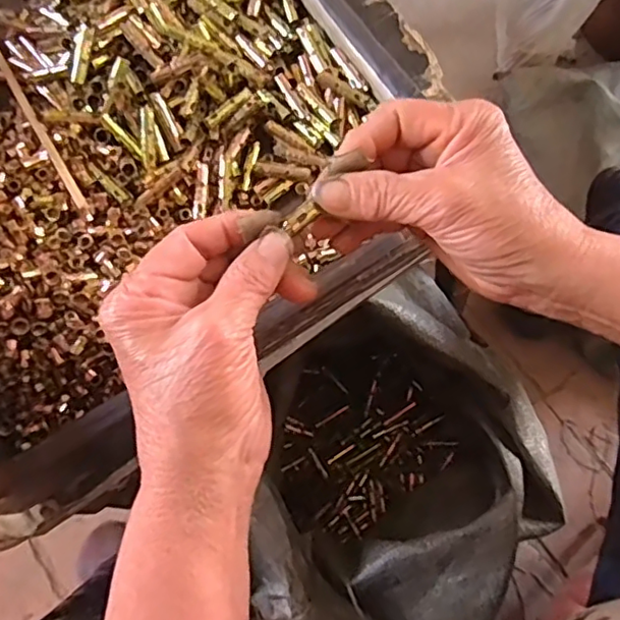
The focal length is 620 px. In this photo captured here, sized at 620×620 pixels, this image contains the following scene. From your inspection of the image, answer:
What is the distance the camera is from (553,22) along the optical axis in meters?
0.741

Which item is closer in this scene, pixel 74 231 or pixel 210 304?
pixel 210 304

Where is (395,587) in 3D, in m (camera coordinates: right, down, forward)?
(0.074, 0.228, 0.530)

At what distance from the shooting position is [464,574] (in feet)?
1.654

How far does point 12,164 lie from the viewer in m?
0.409

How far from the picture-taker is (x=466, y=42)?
92.3 centimetres

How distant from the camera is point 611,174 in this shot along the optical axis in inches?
22.19

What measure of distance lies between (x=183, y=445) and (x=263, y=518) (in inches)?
11.07

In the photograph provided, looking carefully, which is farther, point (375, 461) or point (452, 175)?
point (375, 461)

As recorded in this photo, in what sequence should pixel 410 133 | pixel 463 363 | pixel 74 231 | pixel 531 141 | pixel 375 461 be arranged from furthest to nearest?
pixel 531 141 → pixel 375 461 → pixel 463 363 → pixel 74 231 → pixel 410 133

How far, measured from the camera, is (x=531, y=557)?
713mm

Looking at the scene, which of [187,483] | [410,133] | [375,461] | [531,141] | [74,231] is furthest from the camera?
[531,141]

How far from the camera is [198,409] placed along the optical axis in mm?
252

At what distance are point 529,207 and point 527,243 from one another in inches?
0.66

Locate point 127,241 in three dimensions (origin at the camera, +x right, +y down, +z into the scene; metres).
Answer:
(-0.113, -0.045, 0.403)

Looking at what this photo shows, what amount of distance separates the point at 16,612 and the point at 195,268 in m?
0.643

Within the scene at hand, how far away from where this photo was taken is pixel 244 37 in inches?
17.32

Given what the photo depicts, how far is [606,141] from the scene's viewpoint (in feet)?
2.380

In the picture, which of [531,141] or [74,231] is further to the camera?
[531,141]

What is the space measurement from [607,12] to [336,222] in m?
0.776

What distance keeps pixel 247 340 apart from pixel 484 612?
0.371 meters

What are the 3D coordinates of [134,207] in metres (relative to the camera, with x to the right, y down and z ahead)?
(-0.113, -0.069, 0.416)

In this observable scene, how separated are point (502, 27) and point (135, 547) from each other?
2.730 ft
